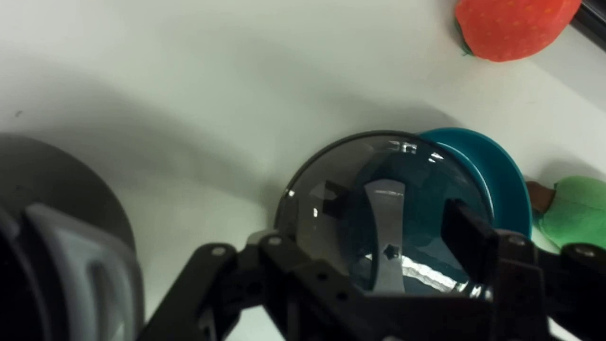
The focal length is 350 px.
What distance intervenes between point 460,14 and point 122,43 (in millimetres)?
177

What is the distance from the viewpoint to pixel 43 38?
0.503ft

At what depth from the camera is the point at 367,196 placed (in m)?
0.168

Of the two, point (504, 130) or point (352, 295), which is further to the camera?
point (504, 130)

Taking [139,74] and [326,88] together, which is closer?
[139,74]

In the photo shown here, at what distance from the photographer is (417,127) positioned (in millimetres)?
206

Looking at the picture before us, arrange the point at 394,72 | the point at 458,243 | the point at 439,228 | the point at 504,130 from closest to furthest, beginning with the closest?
the point at 458,243 < the point at 439,228 < the point at 394,72 < the point at 504,130

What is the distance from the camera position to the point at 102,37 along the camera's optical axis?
0.159 meters

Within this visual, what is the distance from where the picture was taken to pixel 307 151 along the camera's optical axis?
189 millimetres

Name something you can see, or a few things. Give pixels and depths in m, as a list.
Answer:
- grey handle [387,208]: 0.165 m
- black lid [331,166]: 0.176 m

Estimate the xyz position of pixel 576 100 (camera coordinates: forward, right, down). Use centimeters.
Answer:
(23.5, 18.3, -4.8)

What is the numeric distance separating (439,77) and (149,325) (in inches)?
7.64

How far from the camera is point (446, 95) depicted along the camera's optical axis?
209 millimetres

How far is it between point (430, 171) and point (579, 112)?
146 mm

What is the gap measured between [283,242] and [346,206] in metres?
0.066

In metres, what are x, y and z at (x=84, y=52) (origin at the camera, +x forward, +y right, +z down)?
(0.158, -0.100, -0.054)

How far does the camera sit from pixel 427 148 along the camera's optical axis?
0.172 meters

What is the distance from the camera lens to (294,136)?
187mm
